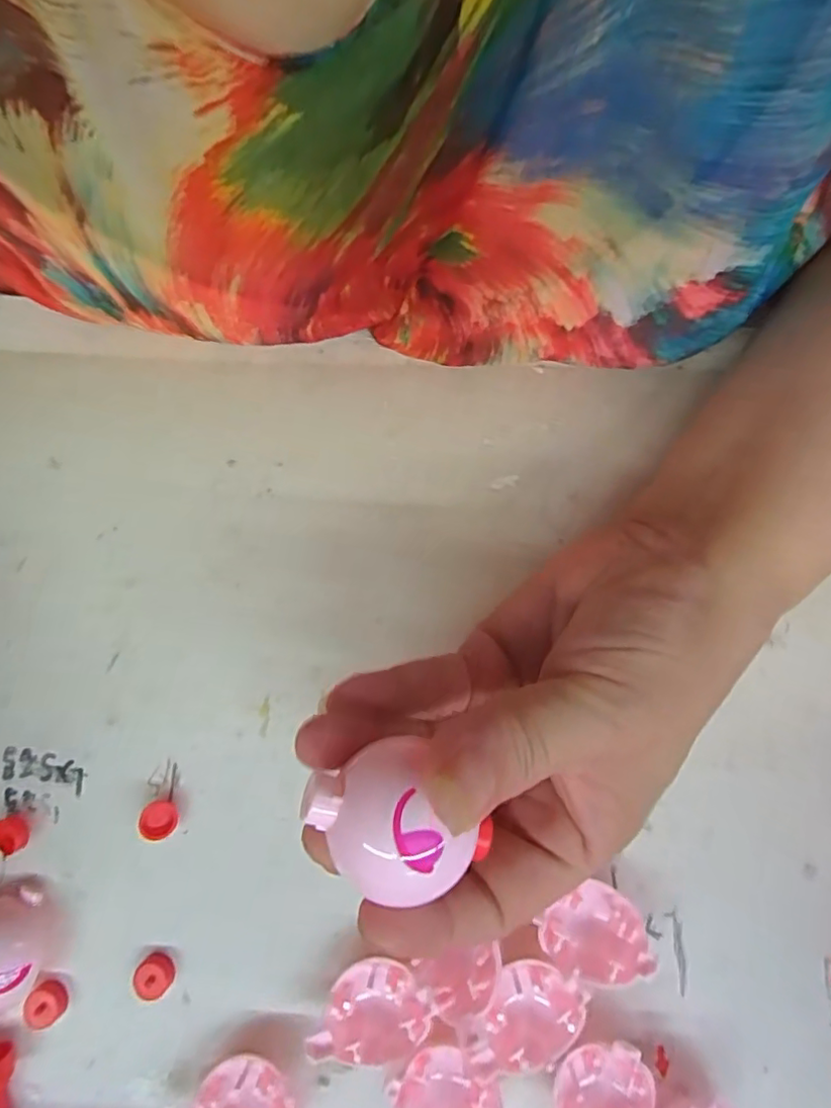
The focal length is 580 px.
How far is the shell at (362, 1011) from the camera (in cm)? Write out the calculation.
Edges: (310, 1037), (427, 1037)
True size ≈ 3.7 cm
Size in the image = 427 − 310 = 117 px
Depth = focal length × true size ÷ size in the image = 580 × 3.7 ÷ 117 = 18.3 cm
